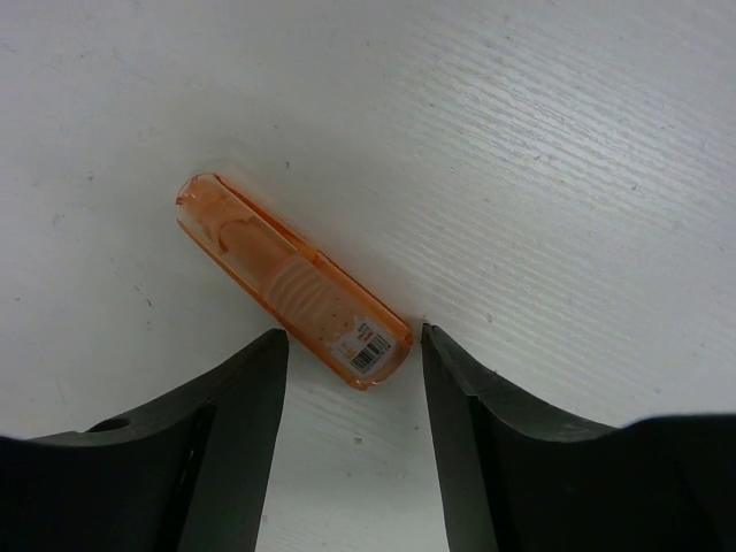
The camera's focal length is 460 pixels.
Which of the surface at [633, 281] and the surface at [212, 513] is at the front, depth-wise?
The surface at [212, 513].
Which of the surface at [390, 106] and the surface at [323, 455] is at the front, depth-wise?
The surface at [390, 106].
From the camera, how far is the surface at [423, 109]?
About 5.2 inches.
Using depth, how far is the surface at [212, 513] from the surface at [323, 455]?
About 3.5 inches.
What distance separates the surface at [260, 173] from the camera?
About 5.5 inches.
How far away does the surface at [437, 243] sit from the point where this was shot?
About 5.6 inches.
